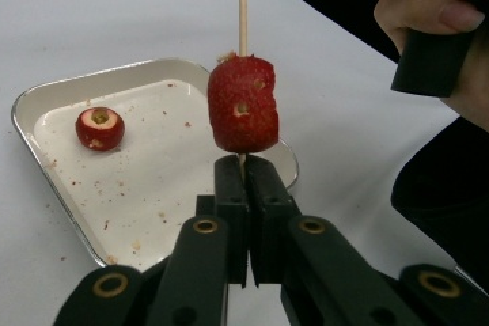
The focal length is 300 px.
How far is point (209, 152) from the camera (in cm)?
21.6
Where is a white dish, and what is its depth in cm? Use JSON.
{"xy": [127, 189], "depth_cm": 17.9}
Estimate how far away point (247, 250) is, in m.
0.076
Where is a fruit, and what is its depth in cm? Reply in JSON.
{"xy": [99, 125], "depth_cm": 18.2}
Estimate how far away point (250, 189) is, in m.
0.084
